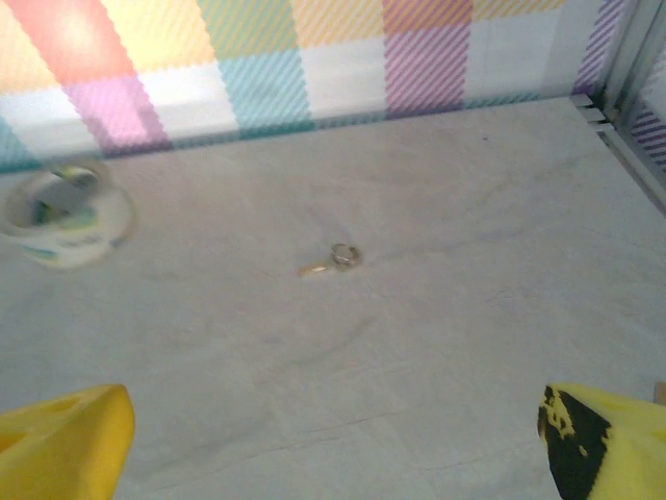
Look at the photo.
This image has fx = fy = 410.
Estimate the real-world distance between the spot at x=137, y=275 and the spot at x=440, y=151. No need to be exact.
308 mm

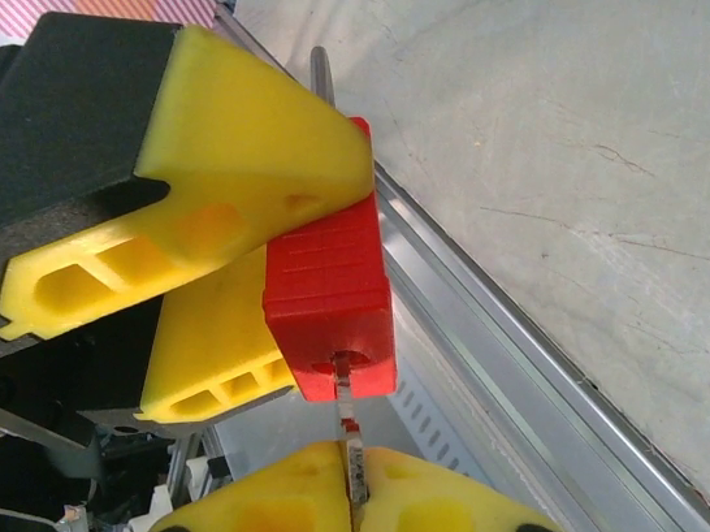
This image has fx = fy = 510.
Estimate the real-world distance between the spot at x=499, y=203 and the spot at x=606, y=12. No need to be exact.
103 mm

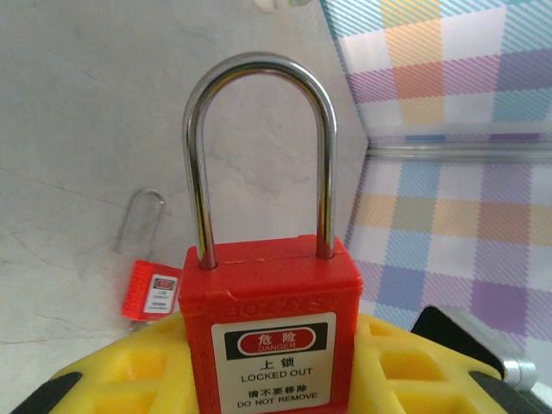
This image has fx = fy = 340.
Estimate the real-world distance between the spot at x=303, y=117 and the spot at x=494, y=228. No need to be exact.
486 mm

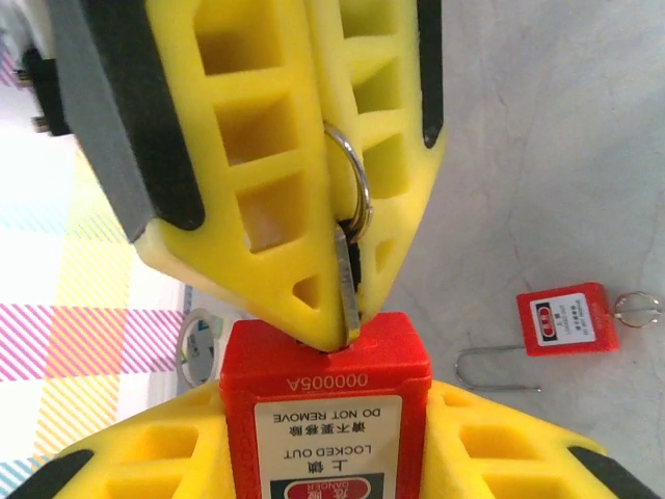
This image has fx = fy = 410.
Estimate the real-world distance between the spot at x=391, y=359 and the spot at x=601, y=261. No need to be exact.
231 mm

